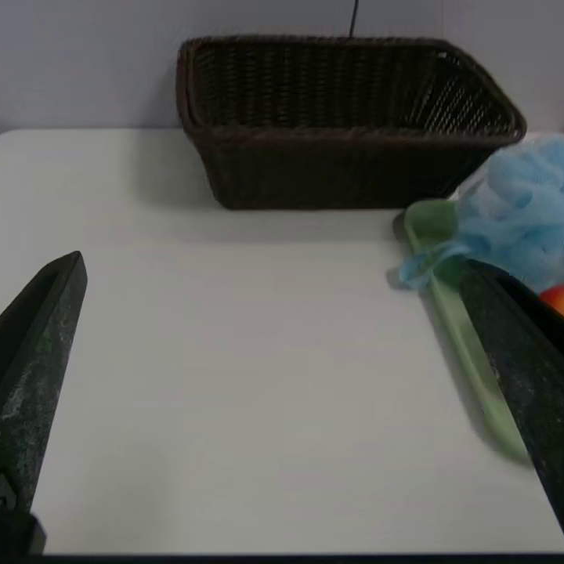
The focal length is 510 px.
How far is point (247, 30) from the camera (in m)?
0.52
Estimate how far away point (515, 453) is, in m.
0.32
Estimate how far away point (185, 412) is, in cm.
33.5
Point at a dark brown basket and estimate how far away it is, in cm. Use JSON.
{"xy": [356, 118], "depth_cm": 57.1}
